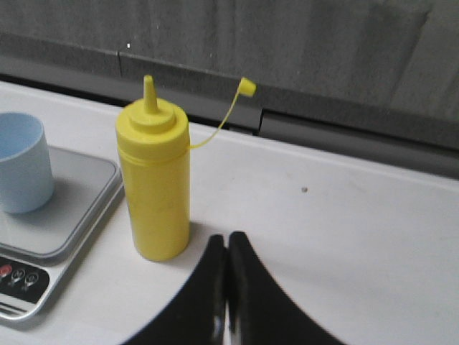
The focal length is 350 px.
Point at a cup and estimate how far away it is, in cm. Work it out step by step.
Pixel: (26, 176)
Edge pixels: (26, 114), (26, 211)
Apparent size = 211 − 114 = 97 px
Physical size ≈ 10.0 cm
Depth = focal length × physical size ÷ apparent size = 350 × 10.0 ÷ 97 = 36.1 cm
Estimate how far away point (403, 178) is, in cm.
51.7
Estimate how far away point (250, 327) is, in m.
0.067
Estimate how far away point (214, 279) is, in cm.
8.4
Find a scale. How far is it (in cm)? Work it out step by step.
Pixel: (41, 240)
Edge pixels: (19, 214), (77, 254)
Apparent size = √((77 − 19)² + (254 − 214)²) = 70 px
Physical size ≈ 7.7 cm
Depth = focal length × physical size ÷ apparent size = 350 × 7.7 ÷ 70 = 38.5 cm
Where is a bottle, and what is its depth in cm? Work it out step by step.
Pixel: (152, 126)
Edge pixels: (122, 170), (189, 165)
Apparent size = √((189 − 122)² + (170 − 165)²) = 67 px
Physical size ≈ 5.8 cm
Depth = focal length × physical size ÷ apparent size = 350 × 5.8 ÷ 67 = 30.3 cm
